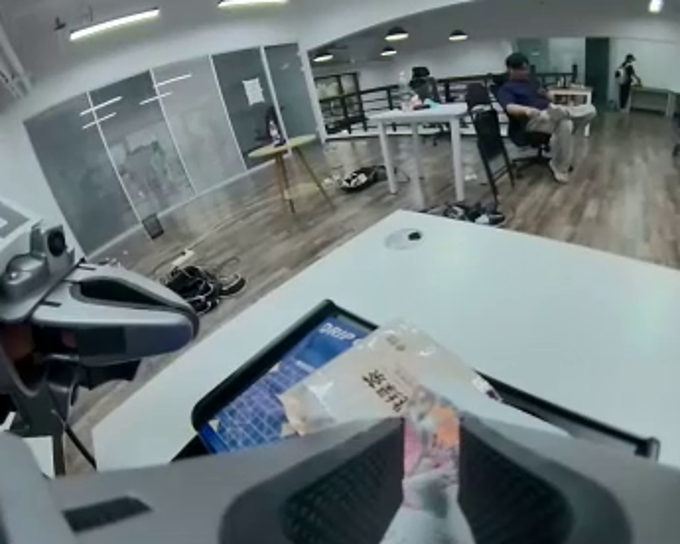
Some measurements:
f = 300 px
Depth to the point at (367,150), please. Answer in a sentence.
The point at (367,150) lies at roughly 14.1 feet from the camera.
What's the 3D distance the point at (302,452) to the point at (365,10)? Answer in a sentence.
From the point at (302,452) to the point at (365,10) it is 18.4 feet.
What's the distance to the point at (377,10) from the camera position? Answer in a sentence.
Measured from the camera, the point at (377,10) is 12.4 feet away.
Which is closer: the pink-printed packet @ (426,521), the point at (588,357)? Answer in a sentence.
Depth-wise, of the pink-printed packet @ (426,521) and the point at (588,357), the nearer is the pink-printed packet @ (426,521).
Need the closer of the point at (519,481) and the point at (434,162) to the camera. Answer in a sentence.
Depth-wise, of the point at (519,481) and the point at (434,162), the nearer is the point at (519,481).
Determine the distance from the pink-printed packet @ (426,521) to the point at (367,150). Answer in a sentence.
The straight-line distance between the pink-printed packet @ (426,521) and the point at (367,150) is 15.2 feet.
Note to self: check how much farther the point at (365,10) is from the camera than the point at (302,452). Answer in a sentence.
The difference in camera distance, the point at (365,10) minus the point at (302,452), is 12.4 feet.
